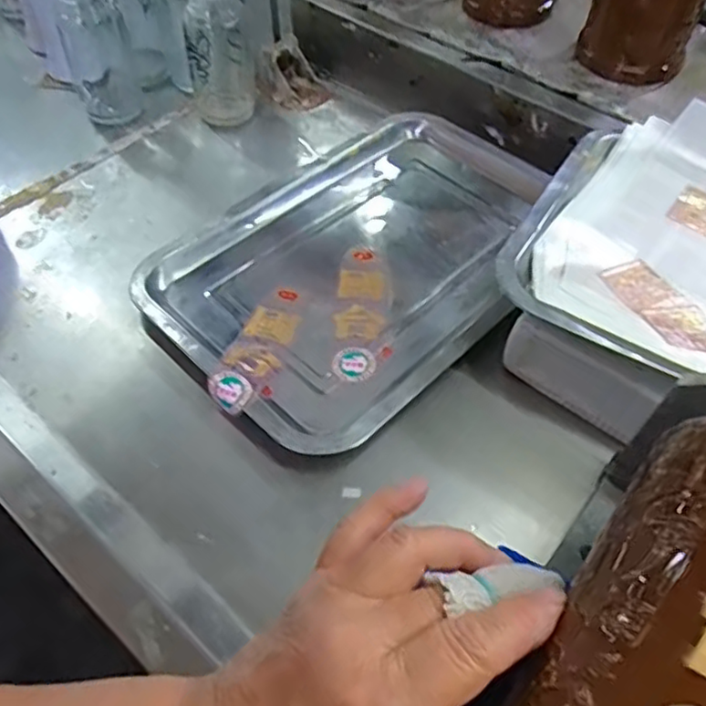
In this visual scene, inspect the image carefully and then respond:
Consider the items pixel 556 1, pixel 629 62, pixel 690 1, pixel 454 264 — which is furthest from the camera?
pixel 556 1

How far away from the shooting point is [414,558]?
240 mm

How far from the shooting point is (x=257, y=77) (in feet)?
1.830

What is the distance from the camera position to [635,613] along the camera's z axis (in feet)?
0.661

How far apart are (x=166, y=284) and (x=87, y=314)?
5.5 centimetres

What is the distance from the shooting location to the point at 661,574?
0.669 feet

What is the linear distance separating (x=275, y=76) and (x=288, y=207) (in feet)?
0.543

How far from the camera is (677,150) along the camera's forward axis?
1.435ft

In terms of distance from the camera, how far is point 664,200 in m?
0.424

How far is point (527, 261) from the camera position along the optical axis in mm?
379

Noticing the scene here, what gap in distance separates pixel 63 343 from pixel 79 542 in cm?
13.2

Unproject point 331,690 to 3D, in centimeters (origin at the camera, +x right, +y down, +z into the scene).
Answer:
(-0.7, 10.4, 19.8)

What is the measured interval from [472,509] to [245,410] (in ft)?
0.482

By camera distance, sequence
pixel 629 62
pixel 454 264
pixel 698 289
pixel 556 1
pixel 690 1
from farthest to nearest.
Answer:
pixel 556 1 → pixel 629 62 → pixel 690 1 → pixel 454 264 → pixel 698 289

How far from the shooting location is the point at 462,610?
221 mm

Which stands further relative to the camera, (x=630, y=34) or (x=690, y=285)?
(x=630, y=34)

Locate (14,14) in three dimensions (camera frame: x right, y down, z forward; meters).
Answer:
(-0.327, -0.327, 0.604)

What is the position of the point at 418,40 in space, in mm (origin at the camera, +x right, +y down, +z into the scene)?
(59, -281, 569)

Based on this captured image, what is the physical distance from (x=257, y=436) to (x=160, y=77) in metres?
0.382

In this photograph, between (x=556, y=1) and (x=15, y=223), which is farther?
(x=556, y=1)

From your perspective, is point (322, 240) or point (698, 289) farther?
point (322, 240)

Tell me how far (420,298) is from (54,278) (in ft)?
0.839

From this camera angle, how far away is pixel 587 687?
19.3 centimetres
